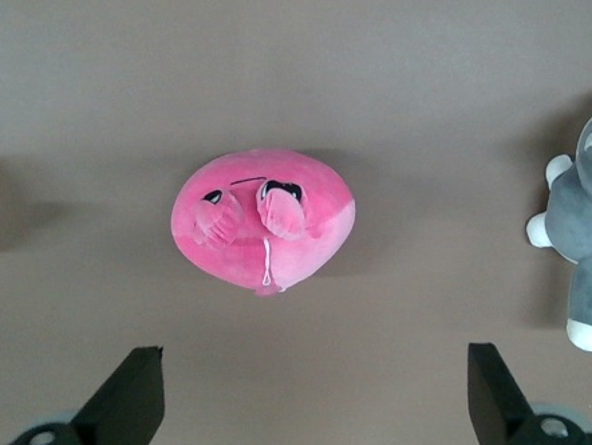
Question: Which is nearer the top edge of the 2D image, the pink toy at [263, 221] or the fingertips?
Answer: The pink toy at [263, 221]

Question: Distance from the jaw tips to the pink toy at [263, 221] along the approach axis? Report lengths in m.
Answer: Approx. 0.278 m

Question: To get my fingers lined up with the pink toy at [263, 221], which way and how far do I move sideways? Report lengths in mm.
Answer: 61 mm left

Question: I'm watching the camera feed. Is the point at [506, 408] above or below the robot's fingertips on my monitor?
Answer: Below

